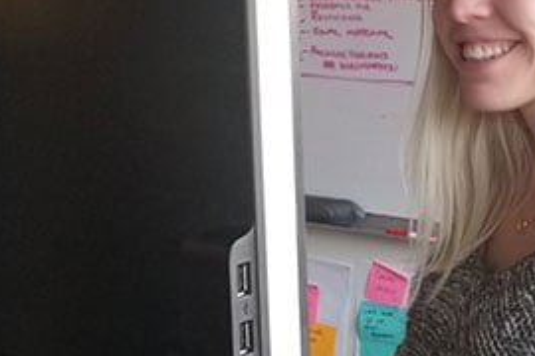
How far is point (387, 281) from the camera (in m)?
2.30
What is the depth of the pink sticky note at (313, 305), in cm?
236.9
